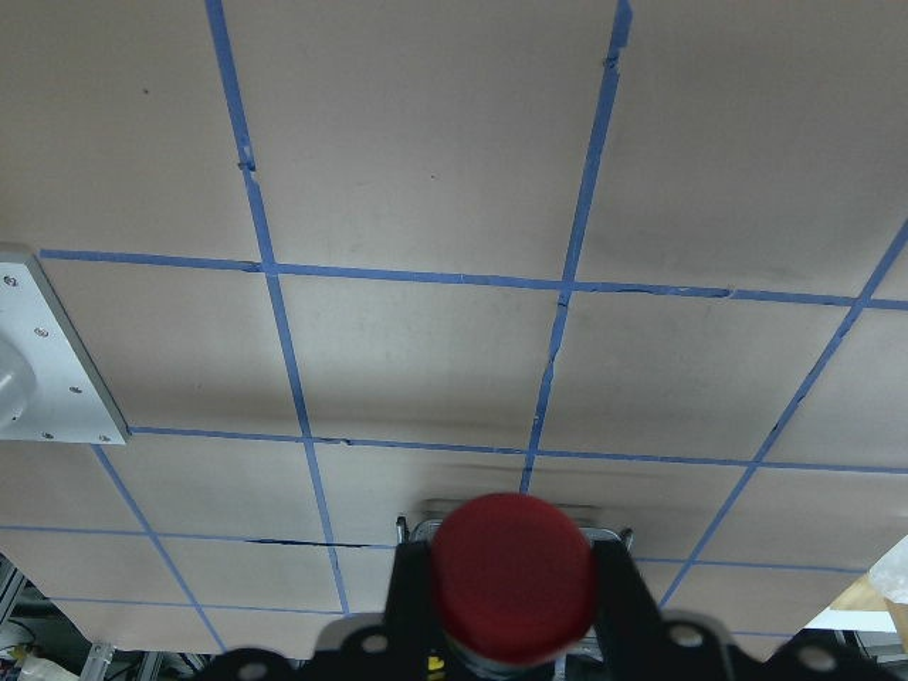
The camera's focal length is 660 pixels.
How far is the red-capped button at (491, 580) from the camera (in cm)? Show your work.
Real span ≈ 3.5 cm
Edge pixels: (433, 580), (595, 580)
Span in pixels = 595 − 433 = 162 px
Distance from the camera = focal length × real span / span in pixels = 660 × 3.5 / 162 = 14.3 cm
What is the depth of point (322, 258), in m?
0.520
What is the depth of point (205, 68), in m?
0.412
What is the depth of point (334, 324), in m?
0.573
